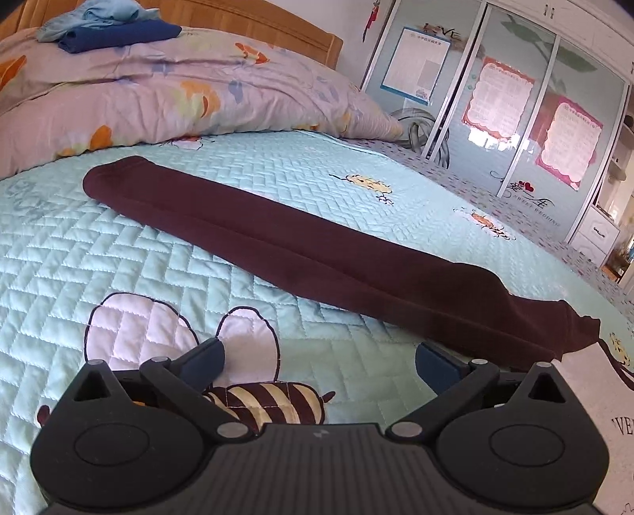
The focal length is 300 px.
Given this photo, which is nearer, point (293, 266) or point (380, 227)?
point (293, 266)

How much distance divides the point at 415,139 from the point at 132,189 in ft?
7.862

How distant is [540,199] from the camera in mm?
1740

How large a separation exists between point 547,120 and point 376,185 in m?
2.124

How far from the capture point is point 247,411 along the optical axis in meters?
0.119

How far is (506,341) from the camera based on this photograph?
0.610 feet

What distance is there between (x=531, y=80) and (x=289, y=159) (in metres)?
2.305

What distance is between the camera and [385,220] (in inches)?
14.44

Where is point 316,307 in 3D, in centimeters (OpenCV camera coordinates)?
(-0.3, 2.3, 19.2)

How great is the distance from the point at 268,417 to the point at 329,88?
964 mm

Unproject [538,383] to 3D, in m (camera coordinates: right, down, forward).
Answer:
(0.073, 0.037, 0.073)

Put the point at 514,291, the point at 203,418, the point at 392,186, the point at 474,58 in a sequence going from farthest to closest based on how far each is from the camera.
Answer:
the point at 474,58
the point at 392,186
the point at 514,291
the point at 203,418

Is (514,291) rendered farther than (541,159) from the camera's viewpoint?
No

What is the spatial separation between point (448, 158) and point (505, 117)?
1.970 feet

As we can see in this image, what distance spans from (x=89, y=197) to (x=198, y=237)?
0.127 meters

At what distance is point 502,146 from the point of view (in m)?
1.787

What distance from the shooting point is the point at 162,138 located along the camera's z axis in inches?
14.87

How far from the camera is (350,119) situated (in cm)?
90.1

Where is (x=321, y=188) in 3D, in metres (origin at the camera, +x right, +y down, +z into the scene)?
(0.002, -0.114, 0.394)

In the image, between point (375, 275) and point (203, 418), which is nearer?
point (203, 418)

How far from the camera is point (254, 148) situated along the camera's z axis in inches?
18.42

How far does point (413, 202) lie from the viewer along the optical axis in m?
0.500

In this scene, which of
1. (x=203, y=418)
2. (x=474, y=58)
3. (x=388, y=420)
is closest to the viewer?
(x=203, y=418)
